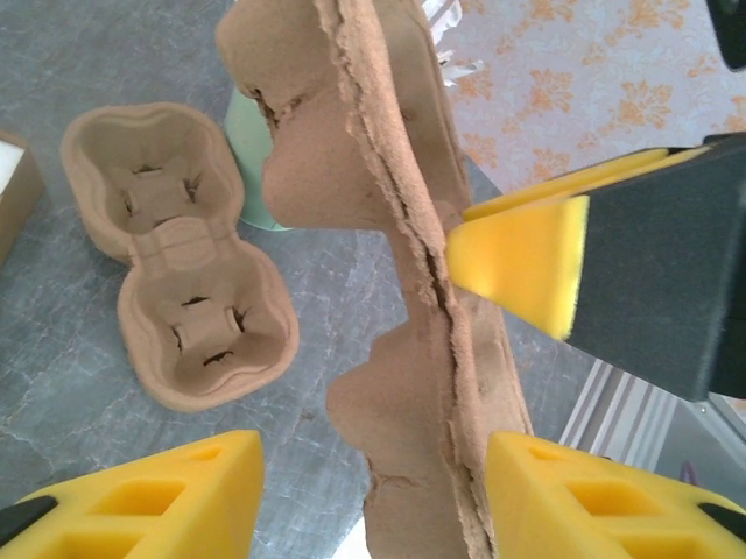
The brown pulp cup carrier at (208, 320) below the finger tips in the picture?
No
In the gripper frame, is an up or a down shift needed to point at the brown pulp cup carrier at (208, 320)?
Down
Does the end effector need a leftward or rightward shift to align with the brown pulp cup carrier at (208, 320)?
left
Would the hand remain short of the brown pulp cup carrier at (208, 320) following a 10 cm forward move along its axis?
Yes
